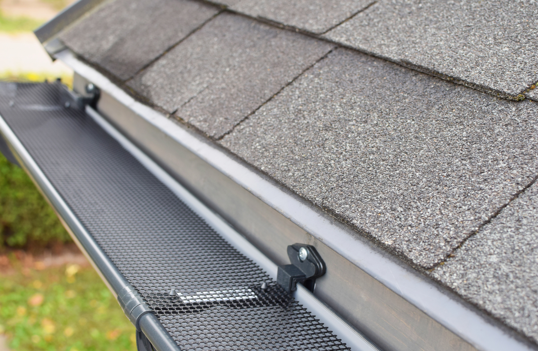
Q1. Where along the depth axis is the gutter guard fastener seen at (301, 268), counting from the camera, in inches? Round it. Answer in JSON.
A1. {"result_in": 20}

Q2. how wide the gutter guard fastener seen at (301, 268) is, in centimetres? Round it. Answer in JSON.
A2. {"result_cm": 3}

